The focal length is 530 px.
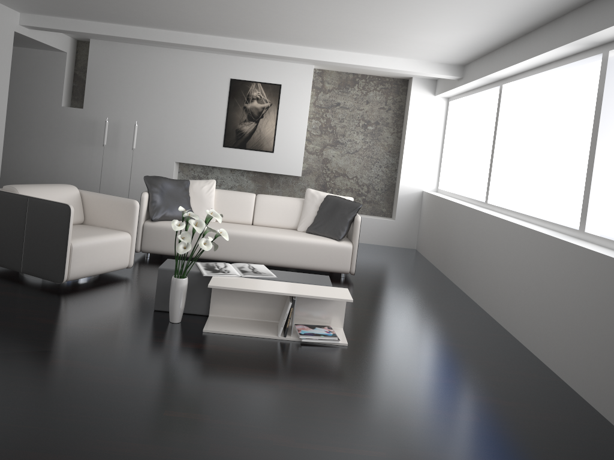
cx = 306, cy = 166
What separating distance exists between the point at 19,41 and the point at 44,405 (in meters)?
6.05

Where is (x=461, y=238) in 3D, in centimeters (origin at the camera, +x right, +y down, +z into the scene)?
(168, 78, 572)

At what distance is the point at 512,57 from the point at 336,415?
3.65 m

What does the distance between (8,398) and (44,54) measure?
20.9 ft

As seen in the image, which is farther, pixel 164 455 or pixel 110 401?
pixel 110 401

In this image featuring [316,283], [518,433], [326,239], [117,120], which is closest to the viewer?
[518,433]

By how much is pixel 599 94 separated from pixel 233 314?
3.02 meters

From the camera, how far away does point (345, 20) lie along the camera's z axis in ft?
15.9

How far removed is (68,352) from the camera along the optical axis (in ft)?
9.66

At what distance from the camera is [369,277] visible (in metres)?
5.64

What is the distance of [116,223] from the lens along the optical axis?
4.68 m

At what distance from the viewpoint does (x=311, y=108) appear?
7.97 meters

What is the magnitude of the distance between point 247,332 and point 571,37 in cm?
309

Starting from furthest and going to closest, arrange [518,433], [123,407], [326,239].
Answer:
[326,239] → [518,433] → [123,407]

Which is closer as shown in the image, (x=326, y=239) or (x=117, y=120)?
(x=326, y=239)

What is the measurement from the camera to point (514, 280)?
4.29m

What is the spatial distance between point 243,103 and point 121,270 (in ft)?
11.6

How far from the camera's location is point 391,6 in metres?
4.26

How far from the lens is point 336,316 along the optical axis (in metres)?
3.81

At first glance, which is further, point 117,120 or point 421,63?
point 117,120

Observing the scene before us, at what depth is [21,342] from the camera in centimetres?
301

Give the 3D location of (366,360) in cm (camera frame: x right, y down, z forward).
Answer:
(38, 122, 333)

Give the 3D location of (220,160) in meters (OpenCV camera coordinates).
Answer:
(-1.26, -0.09, 7.71)
